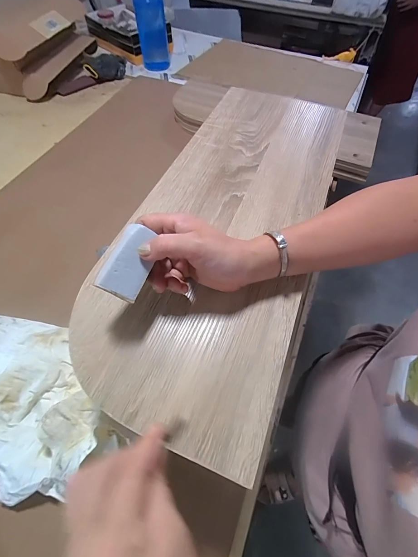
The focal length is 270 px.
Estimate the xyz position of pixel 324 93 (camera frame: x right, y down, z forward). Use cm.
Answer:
(48.6, -77.9, 107.7)

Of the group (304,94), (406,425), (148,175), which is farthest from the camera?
(304,94)

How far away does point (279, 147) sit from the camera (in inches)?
17.22

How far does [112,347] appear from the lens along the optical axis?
11.03 inches

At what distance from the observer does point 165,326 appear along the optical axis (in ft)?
0.95

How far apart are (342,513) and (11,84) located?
130.9 centimetres

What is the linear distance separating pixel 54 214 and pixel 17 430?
20.21 inches

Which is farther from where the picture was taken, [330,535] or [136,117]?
[136,117]

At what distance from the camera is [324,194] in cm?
38.7

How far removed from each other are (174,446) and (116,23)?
1531 mm

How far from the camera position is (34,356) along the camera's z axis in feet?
1.44

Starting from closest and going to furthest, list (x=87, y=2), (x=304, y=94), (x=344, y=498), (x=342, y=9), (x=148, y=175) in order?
(x=344, y=498), (x=148, y=175), (x=304, y=94), (x=87, y=2), (x=342, y=9)

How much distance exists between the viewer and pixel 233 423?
248 mm

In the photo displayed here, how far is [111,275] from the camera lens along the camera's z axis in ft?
0.80

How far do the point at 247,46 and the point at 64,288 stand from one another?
131.7 centimetres

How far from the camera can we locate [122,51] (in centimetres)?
108.1

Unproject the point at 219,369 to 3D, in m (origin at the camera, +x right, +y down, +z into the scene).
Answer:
(0.011, 0.085, 0.268)

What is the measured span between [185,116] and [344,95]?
2.511ft

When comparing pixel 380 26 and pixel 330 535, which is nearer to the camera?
pixel 330 535

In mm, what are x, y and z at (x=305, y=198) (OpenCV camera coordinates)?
(139, -117, 379)

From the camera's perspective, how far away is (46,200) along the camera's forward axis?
71.2 centimetres

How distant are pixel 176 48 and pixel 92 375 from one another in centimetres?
142.4

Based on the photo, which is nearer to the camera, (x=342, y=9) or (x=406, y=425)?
(x=406, y=425)
